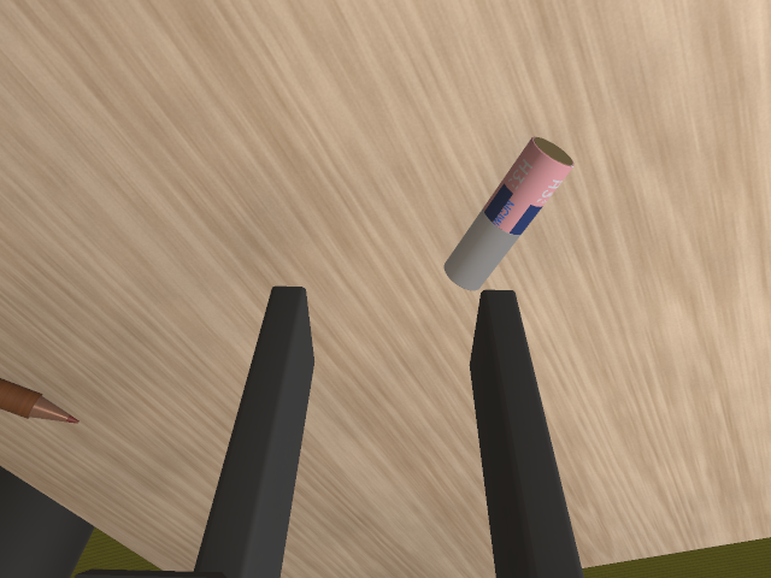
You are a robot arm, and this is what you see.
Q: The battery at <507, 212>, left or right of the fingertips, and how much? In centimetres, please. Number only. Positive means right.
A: +3.3
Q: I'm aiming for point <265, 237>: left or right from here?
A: left
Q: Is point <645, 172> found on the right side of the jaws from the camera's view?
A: Yes.
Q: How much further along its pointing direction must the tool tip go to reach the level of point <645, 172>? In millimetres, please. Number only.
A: 70
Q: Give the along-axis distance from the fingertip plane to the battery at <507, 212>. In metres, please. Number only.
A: 0.057
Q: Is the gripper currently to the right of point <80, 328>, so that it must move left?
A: Yes.
